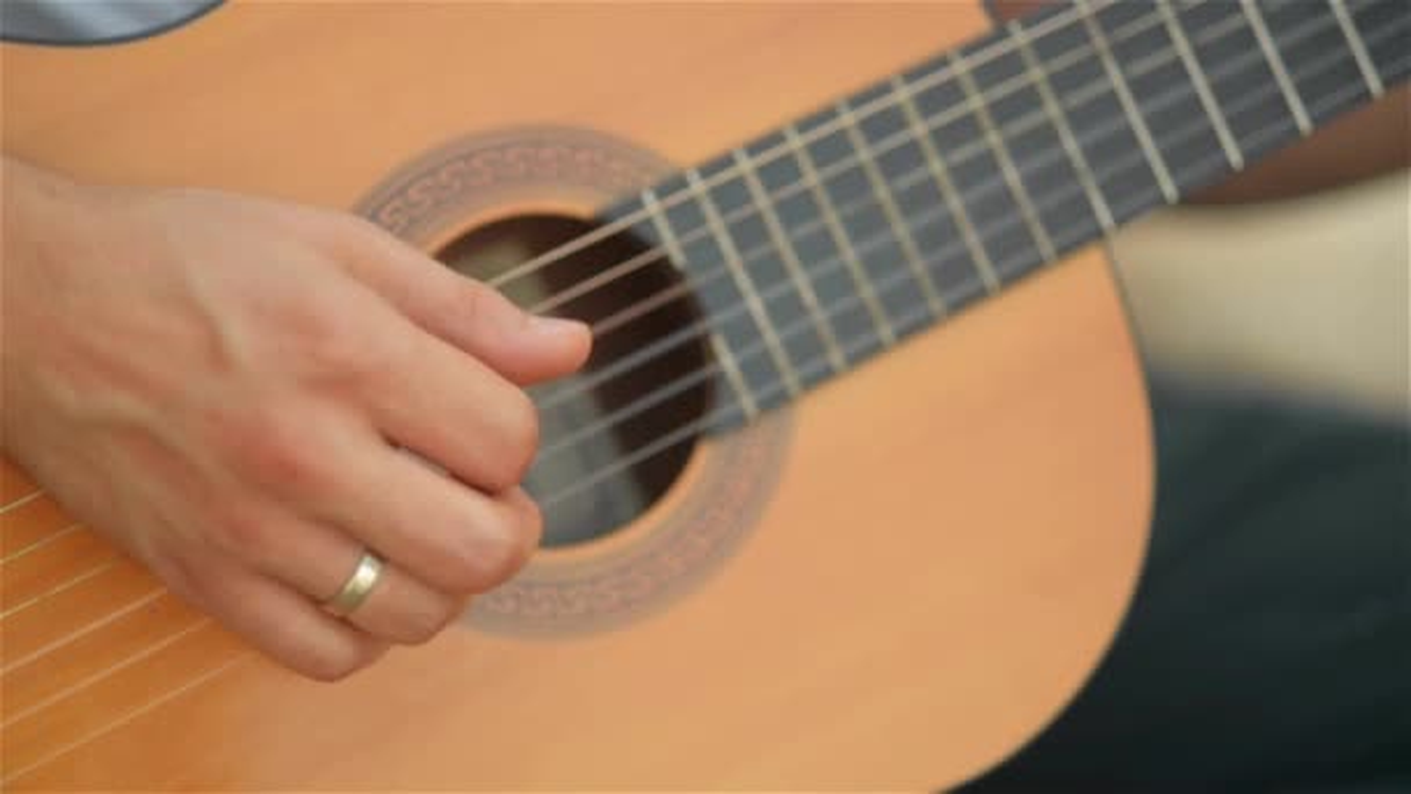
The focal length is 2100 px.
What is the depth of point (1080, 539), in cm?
58.8
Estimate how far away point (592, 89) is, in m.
0.560
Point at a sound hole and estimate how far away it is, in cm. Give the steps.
Location: (599, 395)
Opposite edges: (562, 217), (630, 521)
Size in pixels = sqrt((630 - 562)**2 + (521 - 217)**2) = 312 px
Actual size ~ 8.5 cm
Distance from the camera = focal length * actual size / size in pixels = 2100 * 8.5 / 312 = 57.2 cm
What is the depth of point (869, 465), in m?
0.573
